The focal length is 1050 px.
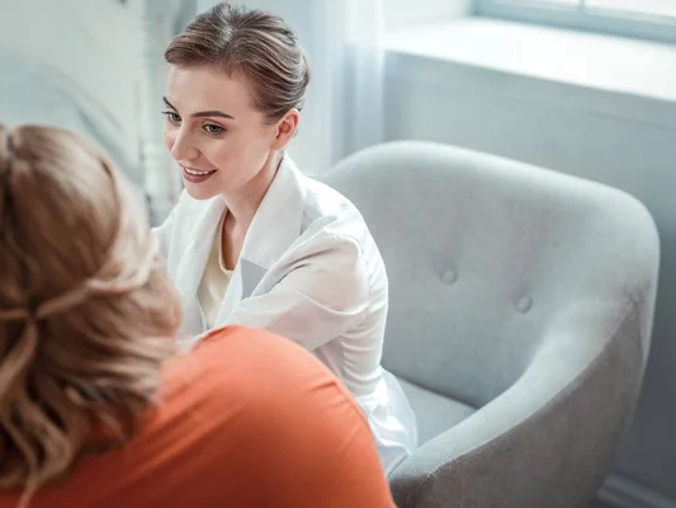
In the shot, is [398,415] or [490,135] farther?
[490,135]

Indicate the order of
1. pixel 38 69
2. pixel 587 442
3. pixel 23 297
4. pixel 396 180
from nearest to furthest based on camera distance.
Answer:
pixel 23 297
pixel 587 442
pixel 396 180
pixel 38 69

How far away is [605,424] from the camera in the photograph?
63.5 inches

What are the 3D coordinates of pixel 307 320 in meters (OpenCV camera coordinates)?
(-0.04, 0.09, 1.41)

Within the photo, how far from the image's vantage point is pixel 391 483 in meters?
1.37

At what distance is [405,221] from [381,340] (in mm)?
404

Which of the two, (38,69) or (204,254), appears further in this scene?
(38,69)

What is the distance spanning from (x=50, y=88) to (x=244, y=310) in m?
1.22

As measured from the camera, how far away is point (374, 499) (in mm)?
1103

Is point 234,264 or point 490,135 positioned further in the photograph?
point 490,135

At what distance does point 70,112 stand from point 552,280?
4.17ft

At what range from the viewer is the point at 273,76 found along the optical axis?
1449 mm

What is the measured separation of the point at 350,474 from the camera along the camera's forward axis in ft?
3.47

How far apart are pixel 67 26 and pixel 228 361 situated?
165 centimetres

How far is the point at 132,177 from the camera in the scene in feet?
8.26

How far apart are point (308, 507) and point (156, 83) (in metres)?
1.57

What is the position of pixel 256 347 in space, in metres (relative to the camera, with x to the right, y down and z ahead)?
(-0.08, 0.09, 1.03)

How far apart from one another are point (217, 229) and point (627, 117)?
2.53 feet

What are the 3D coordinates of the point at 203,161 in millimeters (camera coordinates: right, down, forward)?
(-188, -129, 1467)

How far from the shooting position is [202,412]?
94 centimetres

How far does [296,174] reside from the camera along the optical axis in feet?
5.04

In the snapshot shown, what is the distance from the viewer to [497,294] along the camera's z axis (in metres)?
1.79

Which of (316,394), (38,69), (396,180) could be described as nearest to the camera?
(316,394)
